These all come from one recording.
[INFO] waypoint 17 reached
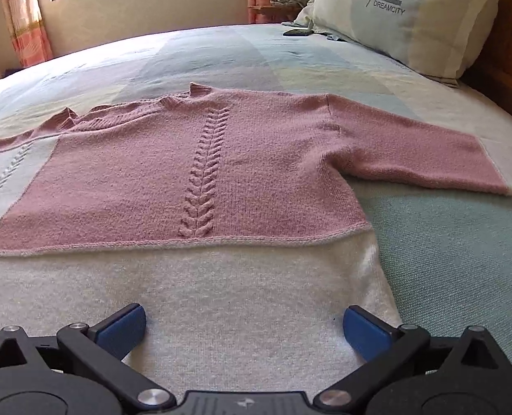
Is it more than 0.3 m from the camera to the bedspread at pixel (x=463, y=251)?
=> No
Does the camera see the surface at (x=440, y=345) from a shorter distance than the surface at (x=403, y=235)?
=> Yes
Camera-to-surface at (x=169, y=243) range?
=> Approx. 0.176 m
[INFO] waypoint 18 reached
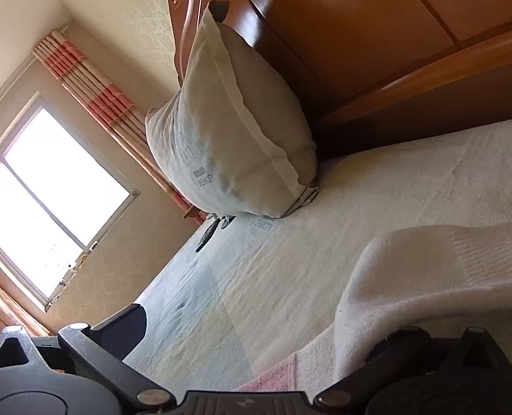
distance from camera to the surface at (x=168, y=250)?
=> Approx. 2.374 m
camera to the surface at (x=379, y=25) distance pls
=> Approx. 0.272 m
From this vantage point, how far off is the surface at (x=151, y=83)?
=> Approx. 2.229 m
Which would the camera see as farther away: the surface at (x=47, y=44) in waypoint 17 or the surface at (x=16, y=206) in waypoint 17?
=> The surface at (x=47, y=44) in waypoint 17
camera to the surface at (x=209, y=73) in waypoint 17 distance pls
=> Approx. 0.467 m
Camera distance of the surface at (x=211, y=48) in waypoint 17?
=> Approx. 0.666 m
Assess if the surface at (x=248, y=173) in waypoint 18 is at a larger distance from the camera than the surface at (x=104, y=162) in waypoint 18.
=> No
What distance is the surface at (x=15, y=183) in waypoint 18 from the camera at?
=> Approx. 2.173 m
